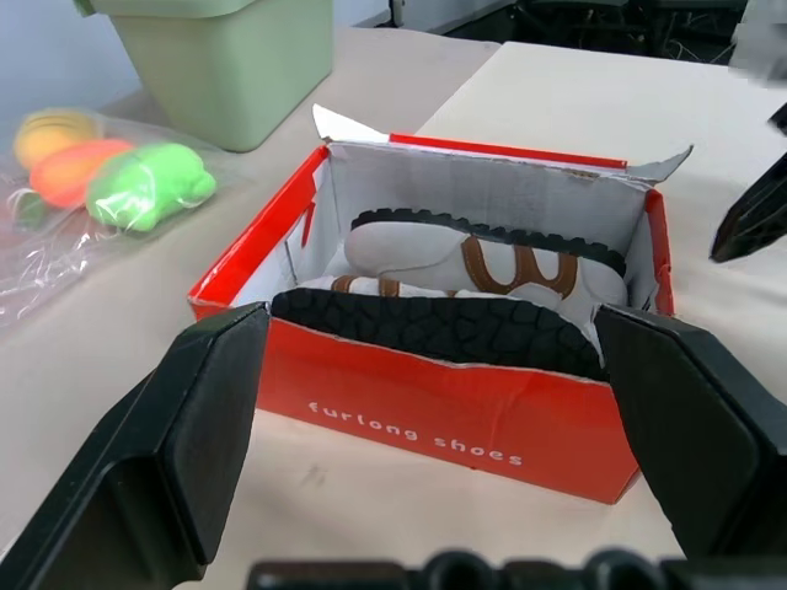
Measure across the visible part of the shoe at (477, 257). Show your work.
Actual size ≈ 15.1 cm
Edge pixels: (354, 222), (626, 301)
Apparent size = √((626 - 354)² + (301 - 222)²) = 283 px
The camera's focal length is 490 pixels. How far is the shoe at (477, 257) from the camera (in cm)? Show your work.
Distance = focal length · actual size / apparent size = 490 · 15.1 / 283 = 26.1 cm
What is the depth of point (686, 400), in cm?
7.1
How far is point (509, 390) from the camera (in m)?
0.180
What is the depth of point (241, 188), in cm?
42.0
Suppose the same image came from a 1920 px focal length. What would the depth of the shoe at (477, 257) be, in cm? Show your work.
Distance = focal length · actual size / apparent size = 1920 · 15.1 / 283 = 102.4 cm
